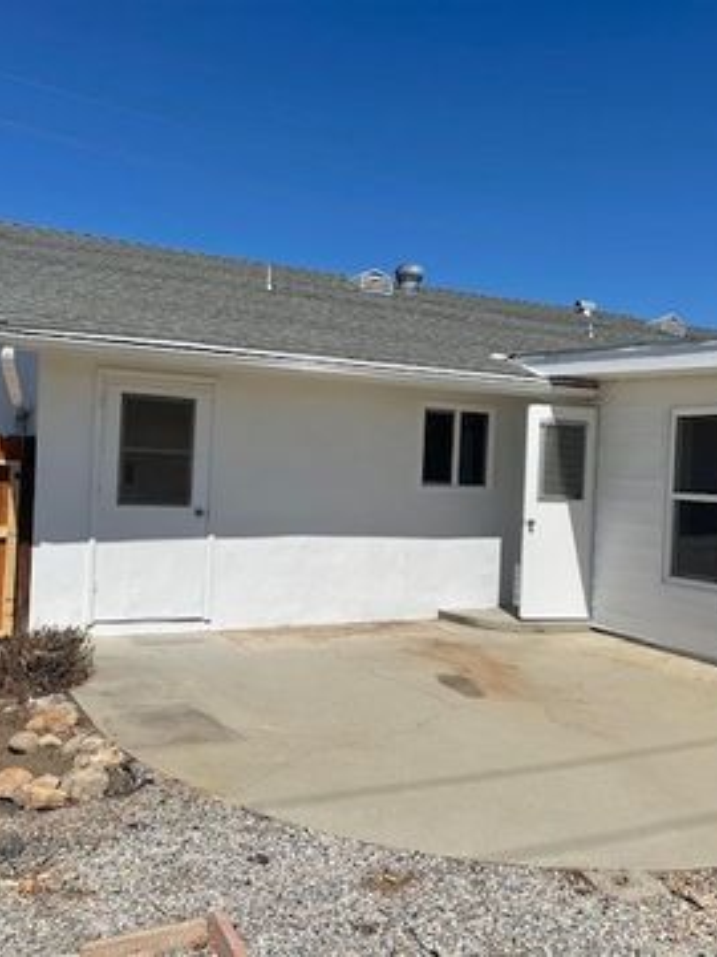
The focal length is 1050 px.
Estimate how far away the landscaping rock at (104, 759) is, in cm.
572.9
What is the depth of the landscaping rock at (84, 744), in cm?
603.9
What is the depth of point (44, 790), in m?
5.113
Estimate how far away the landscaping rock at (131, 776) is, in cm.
544.5
